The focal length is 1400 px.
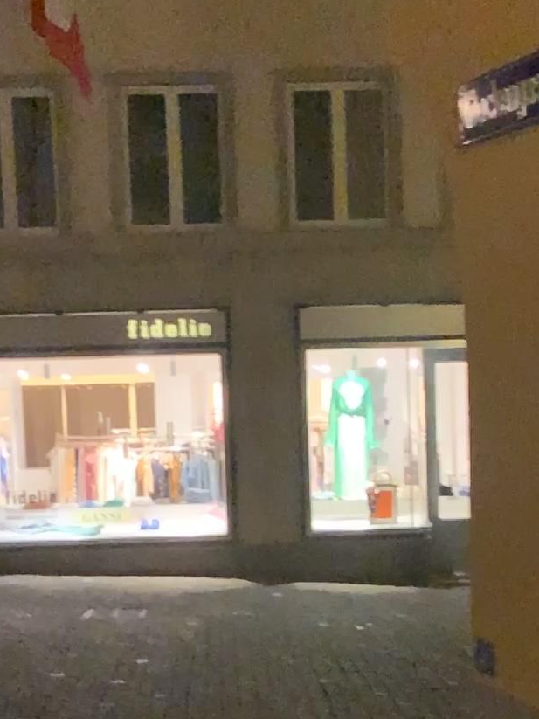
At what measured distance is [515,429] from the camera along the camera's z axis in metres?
4.64

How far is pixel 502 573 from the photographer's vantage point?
15.5 ft

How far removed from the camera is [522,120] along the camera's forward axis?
4.52 meters

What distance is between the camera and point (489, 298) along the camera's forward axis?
4.73 m
